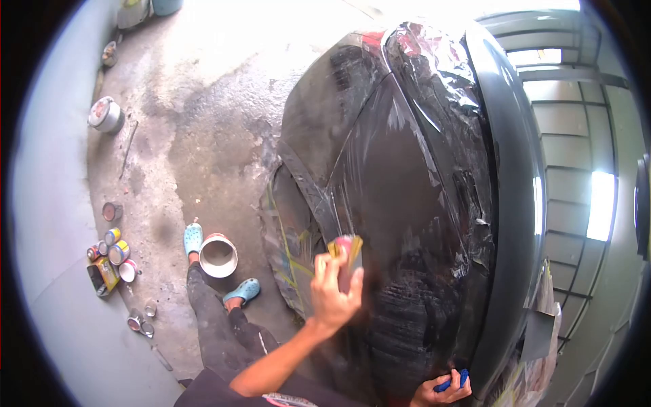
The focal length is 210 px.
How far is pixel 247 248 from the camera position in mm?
1145

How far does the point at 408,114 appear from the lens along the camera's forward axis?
284 millimetres

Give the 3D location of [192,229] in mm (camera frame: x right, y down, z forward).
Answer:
(-708, 112, 897)

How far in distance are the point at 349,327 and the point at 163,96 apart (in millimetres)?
1311

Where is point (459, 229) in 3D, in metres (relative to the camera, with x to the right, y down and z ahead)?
(0.179, 0.030, 0.254)

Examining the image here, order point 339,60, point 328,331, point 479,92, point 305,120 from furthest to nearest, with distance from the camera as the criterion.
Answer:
point 305,120, point 339,60, point 328,331, point 479,92

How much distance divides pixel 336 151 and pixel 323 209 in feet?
0.410

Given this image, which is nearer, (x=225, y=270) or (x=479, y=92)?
(x=479, y=92)

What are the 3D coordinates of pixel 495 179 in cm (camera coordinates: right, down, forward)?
(23.8, -4.1, 23.3)

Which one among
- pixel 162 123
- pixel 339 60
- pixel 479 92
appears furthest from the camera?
pixel 162 123

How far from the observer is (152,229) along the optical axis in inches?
31.23

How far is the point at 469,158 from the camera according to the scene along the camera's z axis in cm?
23.8

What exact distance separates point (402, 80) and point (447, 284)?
330mm

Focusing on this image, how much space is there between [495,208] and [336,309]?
0.976ft

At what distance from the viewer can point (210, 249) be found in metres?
0.926

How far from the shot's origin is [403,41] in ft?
0.881

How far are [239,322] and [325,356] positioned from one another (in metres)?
0.426

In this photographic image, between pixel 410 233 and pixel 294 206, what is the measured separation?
0.431 m

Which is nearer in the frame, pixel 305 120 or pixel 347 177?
pixel 347 177

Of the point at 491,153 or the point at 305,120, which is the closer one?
the point at 491,153

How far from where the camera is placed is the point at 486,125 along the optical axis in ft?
0.737

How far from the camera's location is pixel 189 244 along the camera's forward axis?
34.69 inches

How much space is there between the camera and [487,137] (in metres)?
0.228
